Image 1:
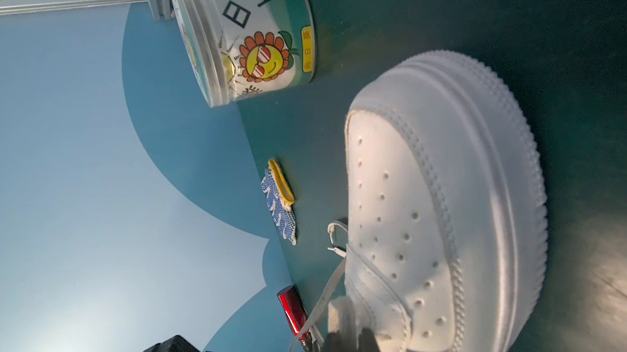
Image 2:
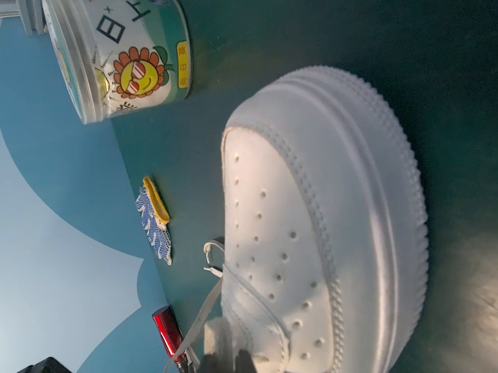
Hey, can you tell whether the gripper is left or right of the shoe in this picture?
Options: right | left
left

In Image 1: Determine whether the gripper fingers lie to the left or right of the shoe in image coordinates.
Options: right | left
left

